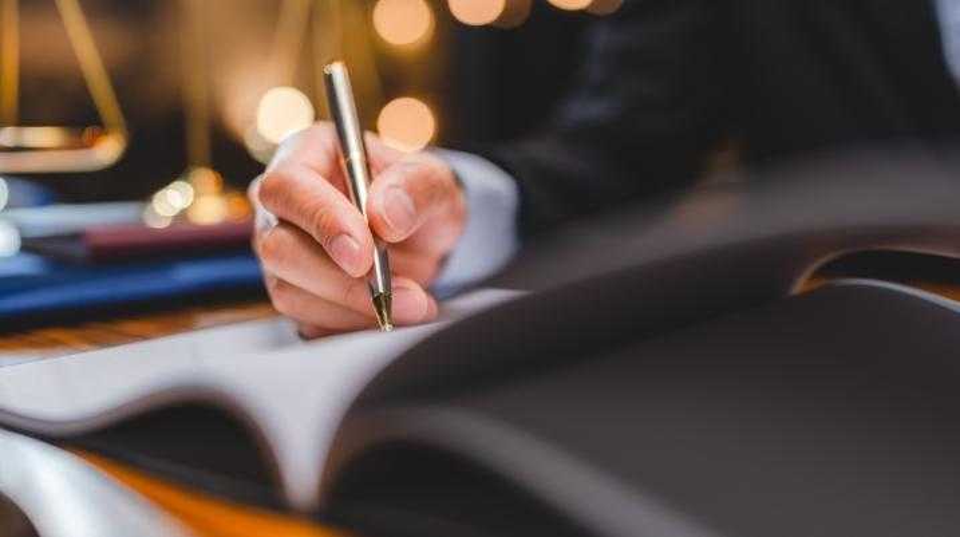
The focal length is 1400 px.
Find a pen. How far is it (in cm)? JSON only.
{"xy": [358, 180], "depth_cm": 69.0}
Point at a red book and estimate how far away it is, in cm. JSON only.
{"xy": [143, 240], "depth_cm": 82.6}
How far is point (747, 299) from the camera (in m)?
0.64
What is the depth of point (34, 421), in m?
0.59
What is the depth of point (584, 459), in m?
0.50
